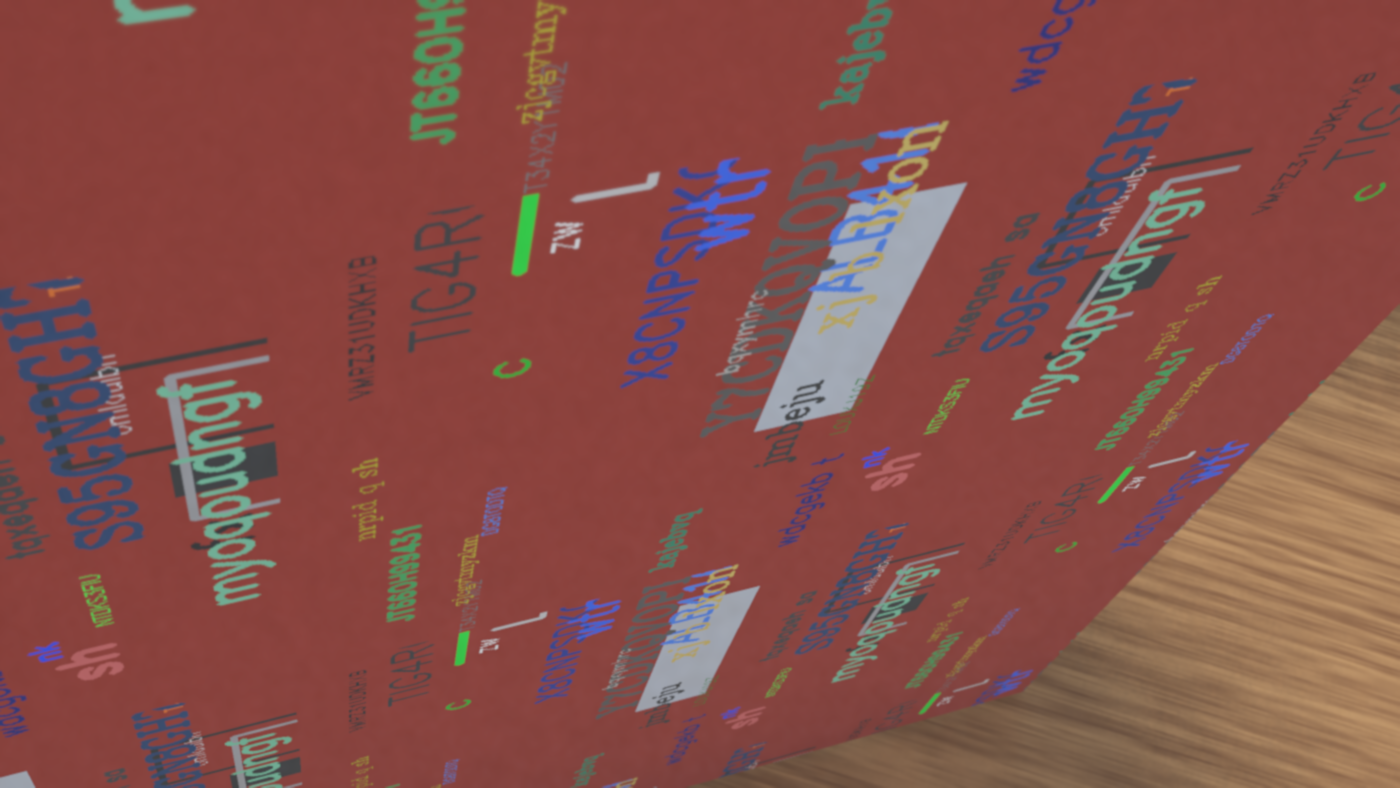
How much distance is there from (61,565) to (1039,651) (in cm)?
20.6

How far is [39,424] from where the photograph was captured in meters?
0.151

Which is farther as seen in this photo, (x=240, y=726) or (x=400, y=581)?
(x=240, y=726)

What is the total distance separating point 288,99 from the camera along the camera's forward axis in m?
0.124

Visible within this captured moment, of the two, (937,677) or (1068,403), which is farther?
(937,677)

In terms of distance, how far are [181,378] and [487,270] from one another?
0.027 m

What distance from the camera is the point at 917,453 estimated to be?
224 mm

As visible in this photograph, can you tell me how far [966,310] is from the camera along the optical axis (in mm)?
191

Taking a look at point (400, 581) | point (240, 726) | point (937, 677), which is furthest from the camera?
point (937, 677)

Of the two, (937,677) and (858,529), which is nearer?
(858,529)

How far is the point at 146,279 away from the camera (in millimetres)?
137

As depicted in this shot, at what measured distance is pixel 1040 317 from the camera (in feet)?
0.652

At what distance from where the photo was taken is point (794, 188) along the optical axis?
15.7 cm

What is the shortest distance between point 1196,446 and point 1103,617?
4.85 inches

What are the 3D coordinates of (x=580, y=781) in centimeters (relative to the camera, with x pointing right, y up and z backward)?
(-2.1, -6.7, -31.2)

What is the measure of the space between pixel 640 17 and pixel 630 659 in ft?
0.481

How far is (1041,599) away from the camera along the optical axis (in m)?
0.304

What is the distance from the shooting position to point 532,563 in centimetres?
21.5

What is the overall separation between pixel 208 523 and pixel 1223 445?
14.9 centimetres

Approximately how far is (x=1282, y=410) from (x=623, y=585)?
9.7 cm

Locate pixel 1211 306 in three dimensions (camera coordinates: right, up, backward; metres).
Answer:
(0.060, 0.010, -0.212)

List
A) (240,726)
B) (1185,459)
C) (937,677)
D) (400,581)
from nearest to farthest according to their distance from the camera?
(400,581), (240,726), (1185,459), (937,677)

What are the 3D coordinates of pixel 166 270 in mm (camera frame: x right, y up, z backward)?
(-40, 9, -137)
